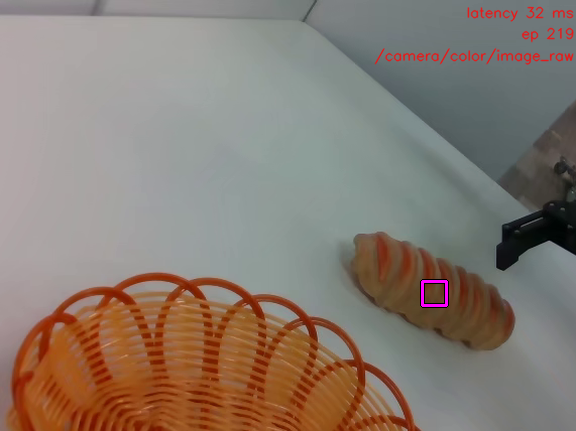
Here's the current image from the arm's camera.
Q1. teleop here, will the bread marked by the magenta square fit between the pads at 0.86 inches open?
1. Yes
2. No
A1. 2

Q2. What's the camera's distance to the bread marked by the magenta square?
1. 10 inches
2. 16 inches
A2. 2

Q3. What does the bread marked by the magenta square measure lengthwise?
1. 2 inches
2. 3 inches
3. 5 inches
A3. 3

